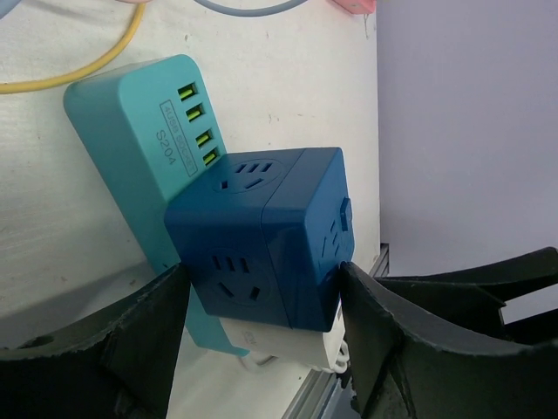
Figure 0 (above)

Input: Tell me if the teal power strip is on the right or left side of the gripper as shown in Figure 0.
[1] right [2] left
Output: [2] left
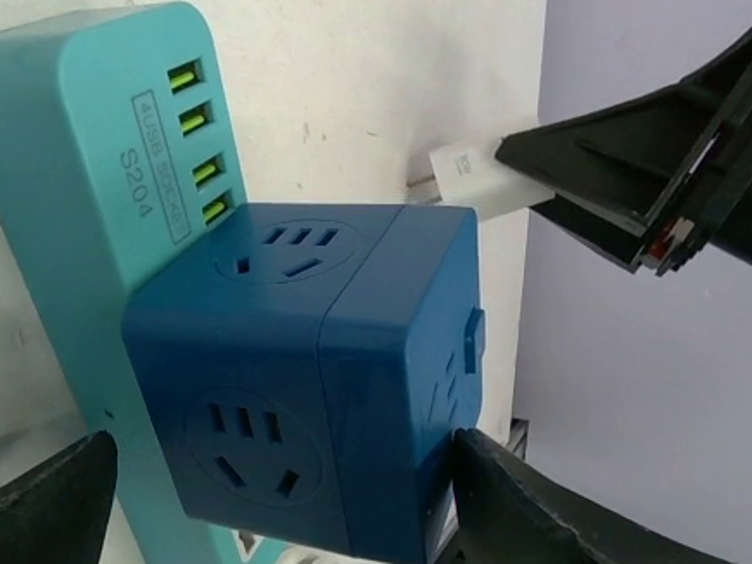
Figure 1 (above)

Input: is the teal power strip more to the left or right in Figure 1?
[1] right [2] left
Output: [2] left
